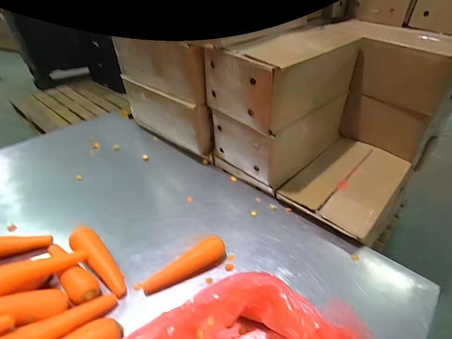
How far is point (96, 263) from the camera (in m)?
0.58
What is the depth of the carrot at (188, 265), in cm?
60.4
